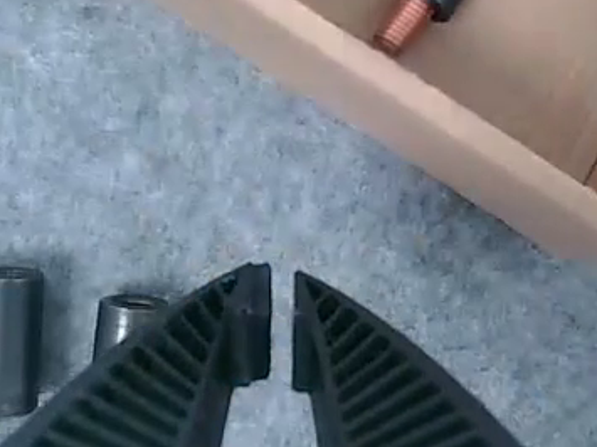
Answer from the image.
The image puts the box wall @ (333, 56) at a depth of 5 inches.
Measured from the camera, the surface at (473, 373) is 9 inches away.
The distance from the camera to the surface at (458, 115) is 6 inches.
The estimated depth of the surface at (463, 76) from the camera is 8 inches.
From the viewpoint of this photo, the surface at (98, 234) is 8 inches away.
The distance separating the surface at (458, 115) and the box wall @ (333, 56) is roughly 1 inch.
The scene depth at the surface at (451, 52) is 8 inches.
The estimated distance from the surface at (98, 234) to the surface at (473, 373) is 4 inches.
